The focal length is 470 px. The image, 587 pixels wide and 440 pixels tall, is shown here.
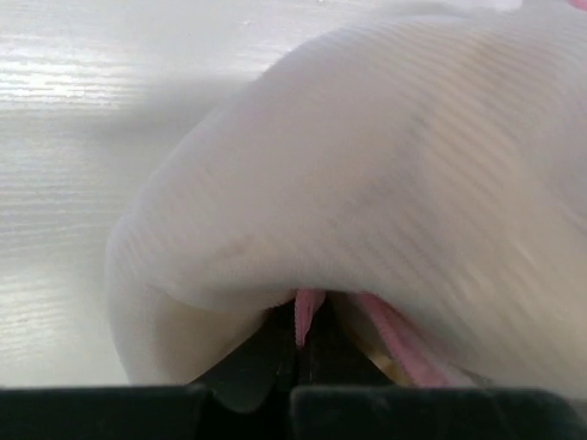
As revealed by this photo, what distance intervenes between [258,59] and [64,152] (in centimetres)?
9.1

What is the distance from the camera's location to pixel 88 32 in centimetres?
19.4

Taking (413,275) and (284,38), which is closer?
(413,275)

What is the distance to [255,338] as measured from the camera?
0.335 feet

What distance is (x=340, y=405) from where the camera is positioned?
0.03 m

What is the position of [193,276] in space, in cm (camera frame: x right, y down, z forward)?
(-2.2, 1.2, 10.4)

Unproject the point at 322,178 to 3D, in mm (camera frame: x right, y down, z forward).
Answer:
(7, -9, 104)

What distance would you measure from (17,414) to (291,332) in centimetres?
7.5

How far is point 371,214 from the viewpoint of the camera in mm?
100

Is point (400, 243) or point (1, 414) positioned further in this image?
point (400, 243)

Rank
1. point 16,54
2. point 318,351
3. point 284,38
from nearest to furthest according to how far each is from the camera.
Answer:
point 318,351
point 16,54
point 284,38

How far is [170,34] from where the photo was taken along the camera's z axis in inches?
7.97

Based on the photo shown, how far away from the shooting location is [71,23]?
0.628 feet

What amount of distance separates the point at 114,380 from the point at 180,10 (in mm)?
167

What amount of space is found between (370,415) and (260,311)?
0.08m

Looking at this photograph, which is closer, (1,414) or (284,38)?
(1,414)

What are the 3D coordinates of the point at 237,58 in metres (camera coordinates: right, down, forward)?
(-0.024, -0.070, 0.212)

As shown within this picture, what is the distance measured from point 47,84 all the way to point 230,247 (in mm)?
137

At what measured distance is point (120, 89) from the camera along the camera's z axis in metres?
0.20

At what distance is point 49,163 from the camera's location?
0.20 metres

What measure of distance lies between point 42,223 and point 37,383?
0.07 m

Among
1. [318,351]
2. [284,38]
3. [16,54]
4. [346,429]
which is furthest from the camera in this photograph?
[284,38]

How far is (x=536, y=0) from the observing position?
0.817ft
